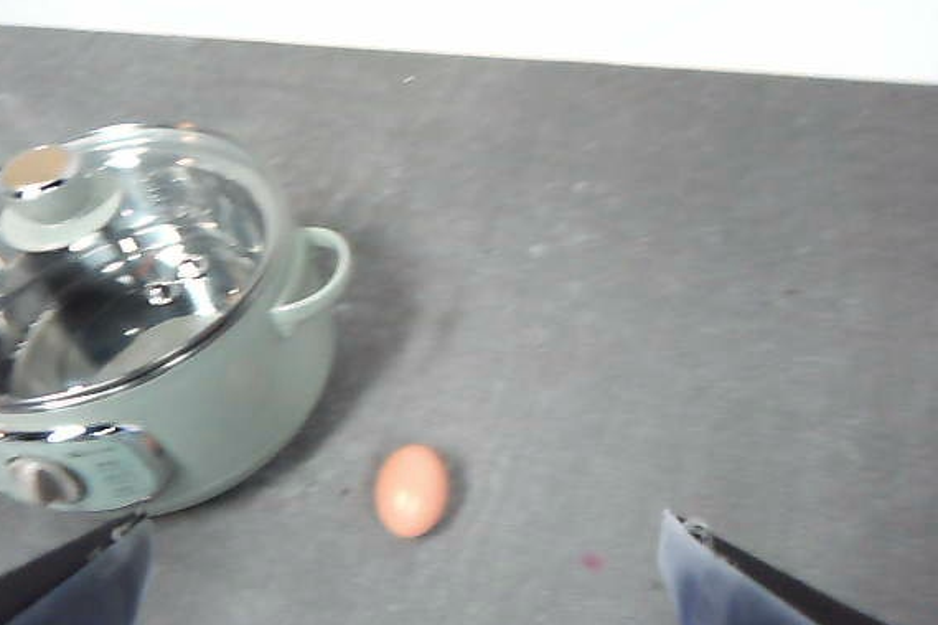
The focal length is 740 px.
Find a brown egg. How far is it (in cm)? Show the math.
Position in the image: (412, 488)
Edge pixels: (412, 446), (412, 536)
Size in the image = 536 - 446 = 90 px
Real size ~ 5.4 cm
Depth = focal length * real size / size in the image = 740 * 5.4 / 90 = 44.4 cm
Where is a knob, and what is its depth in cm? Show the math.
Position in the image: (45, 482)
Edge pixels: (14, 481), (79, 481)
Size in the image = 79 - 14 = 65 px
Real size ~ 3.4 cm
Depth = focal length * real size / size in the image = 740 * 3.4 / 65 = 38.7 cm
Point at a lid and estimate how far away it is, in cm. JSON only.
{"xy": [98, 258], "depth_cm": 50.1}
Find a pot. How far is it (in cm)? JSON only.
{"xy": [111, 324], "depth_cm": 52.4}
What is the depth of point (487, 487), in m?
0.464
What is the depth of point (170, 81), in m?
0.801
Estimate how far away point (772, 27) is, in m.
0.656
